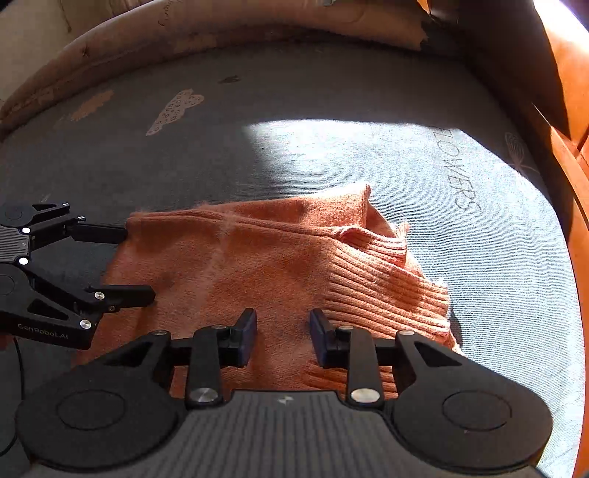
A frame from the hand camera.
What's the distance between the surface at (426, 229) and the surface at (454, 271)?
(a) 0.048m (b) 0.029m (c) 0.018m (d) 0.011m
a
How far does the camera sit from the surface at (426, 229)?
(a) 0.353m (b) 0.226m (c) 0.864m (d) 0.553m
b
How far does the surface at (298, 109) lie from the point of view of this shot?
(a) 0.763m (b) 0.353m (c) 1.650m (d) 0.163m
b
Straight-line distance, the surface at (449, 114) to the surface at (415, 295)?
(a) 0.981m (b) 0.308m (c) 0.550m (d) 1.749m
b
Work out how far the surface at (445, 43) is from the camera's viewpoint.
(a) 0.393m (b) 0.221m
a
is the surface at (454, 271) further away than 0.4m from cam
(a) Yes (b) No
b
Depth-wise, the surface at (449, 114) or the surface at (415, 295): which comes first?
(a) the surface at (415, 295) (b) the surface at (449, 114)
a
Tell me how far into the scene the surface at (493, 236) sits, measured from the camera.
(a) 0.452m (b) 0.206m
b
